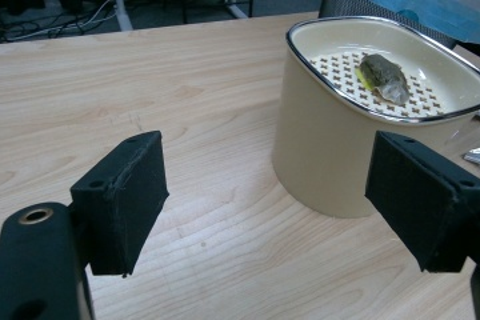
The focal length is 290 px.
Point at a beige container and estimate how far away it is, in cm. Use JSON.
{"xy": [334, 114], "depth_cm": 19.6}
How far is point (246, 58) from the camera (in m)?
0.448
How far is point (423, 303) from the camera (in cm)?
23.3
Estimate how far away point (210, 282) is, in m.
0.222
